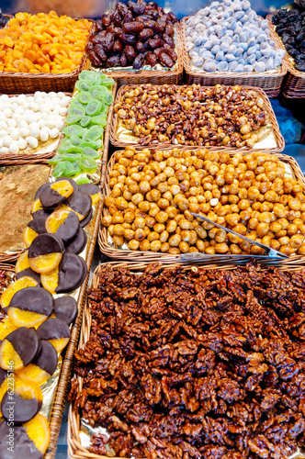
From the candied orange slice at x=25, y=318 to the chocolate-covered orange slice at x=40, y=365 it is 7.6 cm.
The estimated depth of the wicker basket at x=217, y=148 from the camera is 95.7 cm.
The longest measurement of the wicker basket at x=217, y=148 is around 43.3 cm.
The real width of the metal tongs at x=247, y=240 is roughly 3.6 cm.
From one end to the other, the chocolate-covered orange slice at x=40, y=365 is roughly 6.2 cm.
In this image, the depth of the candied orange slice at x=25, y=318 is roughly 59.3 cm.
